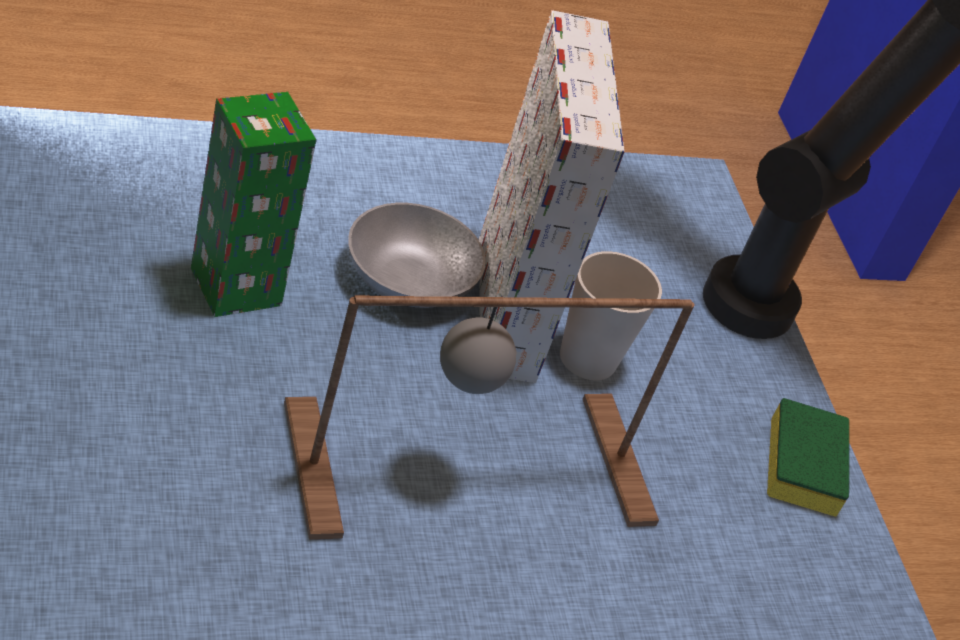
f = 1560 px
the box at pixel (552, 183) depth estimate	5 ft
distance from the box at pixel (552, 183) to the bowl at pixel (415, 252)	1 ft
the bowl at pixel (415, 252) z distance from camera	5 ft
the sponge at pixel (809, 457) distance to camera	5 ft
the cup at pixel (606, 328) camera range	5 ft
